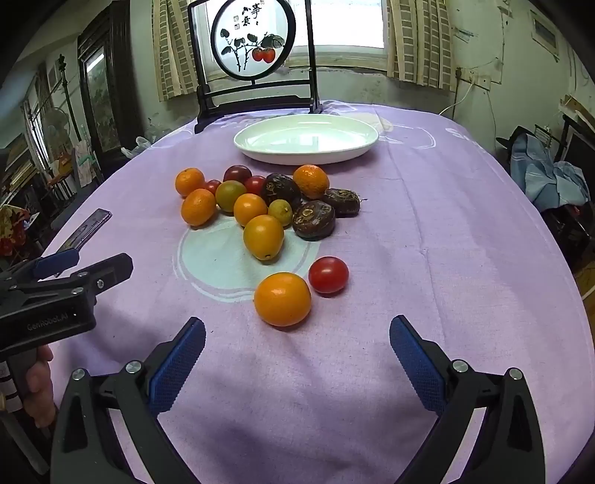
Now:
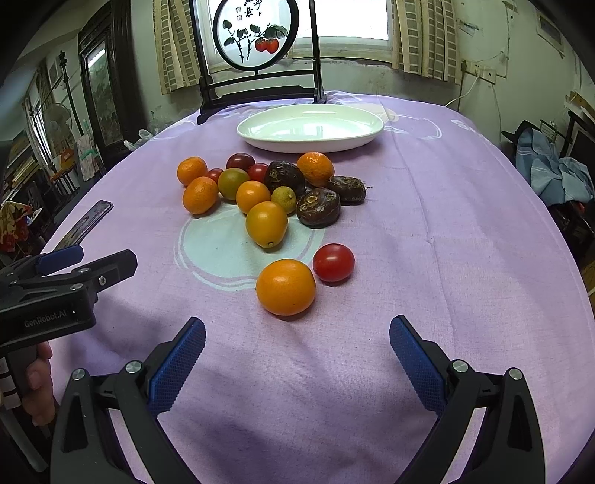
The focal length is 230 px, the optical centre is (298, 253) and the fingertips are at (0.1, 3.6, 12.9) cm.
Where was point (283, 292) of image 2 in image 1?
[280, 303]
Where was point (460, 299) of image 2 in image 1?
[452, 308]
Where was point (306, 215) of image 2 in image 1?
[302, 228]
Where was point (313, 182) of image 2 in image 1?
[308, 195]
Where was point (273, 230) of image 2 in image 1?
[270, 243]
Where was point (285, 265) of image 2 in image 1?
[282, 277]
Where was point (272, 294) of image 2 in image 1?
[269, 306]
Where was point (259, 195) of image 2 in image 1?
[256, 208]
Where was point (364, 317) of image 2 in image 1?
[358, 327]
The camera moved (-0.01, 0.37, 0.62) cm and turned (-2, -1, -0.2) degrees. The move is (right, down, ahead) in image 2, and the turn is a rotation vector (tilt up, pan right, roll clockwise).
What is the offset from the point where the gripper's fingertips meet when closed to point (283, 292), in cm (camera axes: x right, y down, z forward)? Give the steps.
Same point in image 1: (280, 303)
Lens distortion: small
Without the rotation = (280, 303) rotated by (2, 1, 0.2) degrees = (284, 295)
Parallax in y = 295 - 292 = 3 px, too small to triangulate
Estimated depth ≈ 14.0 cm
Right of the camera = (x - centre x) * depth / focal length = (283 - 298) * 14.0 / 230 = -0.9 cm
Down from the camera = (y - centre y) * depth / focal length = (292 - 253) * 14.0 / 230 = 2.4 cm
From the fingertips = (right, down, depth) - fingertips = (-0.9, 2.4, 14.0) - (0.1, 3.6, 12.9) = (-1.0, -1.2, 1.1) cm
Is that point where the fingertips would close? maybe
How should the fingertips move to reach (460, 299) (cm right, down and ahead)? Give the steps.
Same point in image 1: (452, 308)
Lens distortion: too large to triangulate
Estimated depth ≈ 14.8 cm
Right of the camera ≈ 13.0 cm
Down from the camera ≈ 3.6 cm
From the fingertips = (right, down, depth) - fingertips = (13.0, 3.6, 14.8) - (0.1, 3.6, 12.9) = (12.9, 0.0, 1.9) cm
Is that point where the fingertips would close? no
